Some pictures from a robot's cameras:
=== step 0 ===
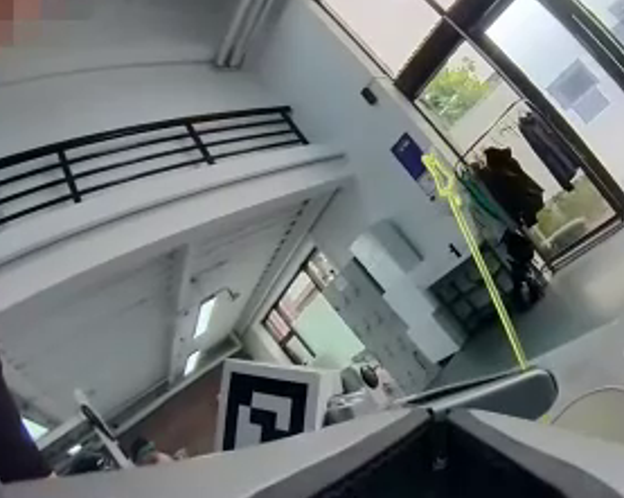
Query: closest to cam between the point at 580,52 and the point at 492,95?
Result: Pretty sure it's the point at 580,52.
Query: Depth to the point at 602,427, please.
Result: 14 cm from the camera.
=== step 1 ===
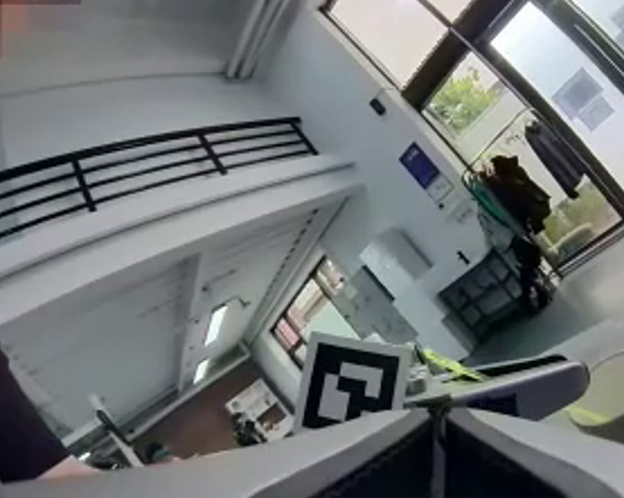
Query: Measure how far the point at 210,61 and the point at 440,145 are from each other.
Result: Best guess: 321 cm.
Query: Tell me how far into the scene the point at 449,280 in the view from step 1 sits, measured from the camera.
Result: About 335 cm from the camera.
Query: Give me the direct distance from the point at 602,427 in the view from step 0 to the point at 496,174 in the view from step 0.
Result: About 284 cm apart.
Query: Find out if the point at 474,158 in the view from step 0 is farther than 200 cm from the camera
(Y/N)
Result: Y
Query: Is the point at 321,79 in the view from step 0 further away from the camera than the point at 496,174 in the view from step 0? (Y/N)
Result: Y
